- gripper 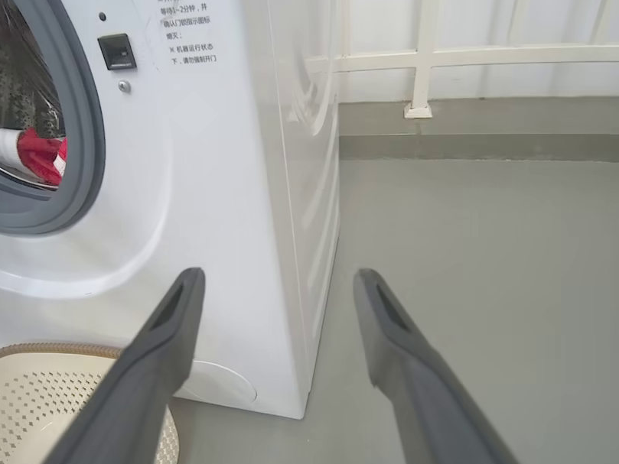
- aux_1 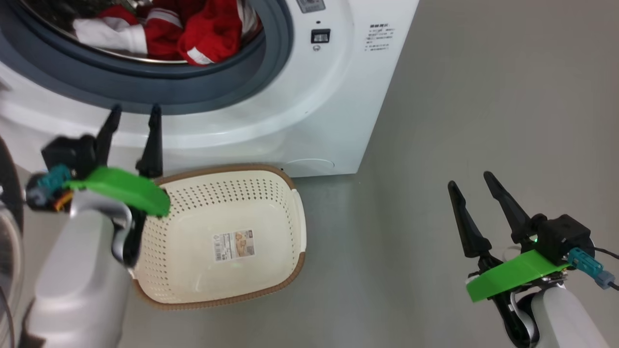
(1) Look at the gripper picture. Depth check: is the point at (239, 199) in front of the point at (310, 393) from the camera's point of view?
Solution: yes
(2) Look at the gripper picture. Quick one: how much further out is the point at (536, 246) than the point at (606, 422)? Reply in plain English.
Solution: The camera's distance to the point at (536, 246) is greater than its distance to the point at (606, 422) by 246 mm.
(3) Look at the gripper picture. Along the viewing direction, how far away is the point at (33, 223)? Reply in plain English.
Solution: The z-distance from the camera to the point at (33, 223) is 343 mm.
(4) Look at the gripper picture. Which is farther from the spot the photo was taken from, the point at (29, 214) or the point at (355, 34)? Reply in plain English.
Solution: Of the pair the point at (29, 214) and the point at (355, 34), the one farther out is the point at (355, 34).
